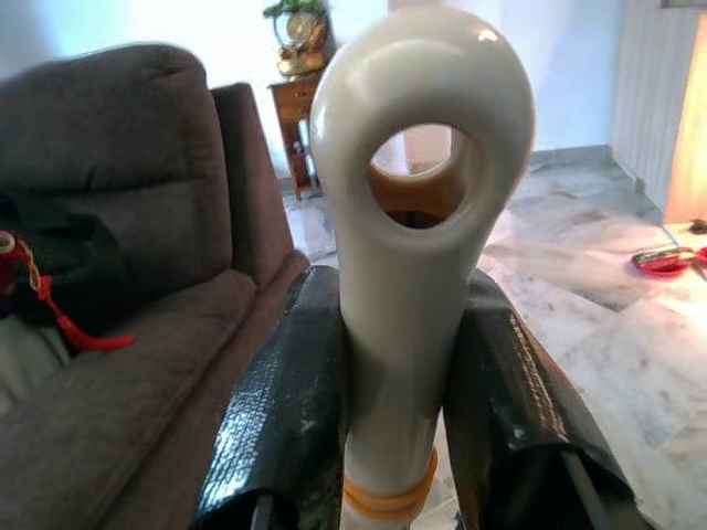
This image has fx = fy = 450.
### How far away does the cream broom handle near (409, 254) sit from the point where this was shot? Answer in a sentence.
In camera coordinates, the cream broom handle near (409, 254) has a depth of 6.2 centimeters.

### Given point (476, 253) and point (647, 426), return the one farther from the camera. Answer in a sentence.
Out of point (476, 253) and point (647, 426), the one further from the camera is point (647, 426).

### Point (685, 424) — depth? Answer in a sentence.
The distance from the camera to point (685, 424) comes out to 105.0 centimeters.

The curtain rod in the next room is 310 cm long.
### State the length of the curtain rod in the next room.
310 cm

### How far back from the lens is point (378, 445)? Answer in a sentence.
The estimated depth of point (378, 445) from the camera is 8.8 centimeters.

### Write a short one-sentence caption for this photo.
A gripper with black fingers holds a cream handle with a hole in its end, beside a brown sofa on a marble floor.

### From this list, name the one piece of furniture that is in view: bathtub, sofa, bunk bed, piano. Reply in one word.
sofa

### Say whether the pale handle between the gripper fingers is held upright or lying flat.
held upright

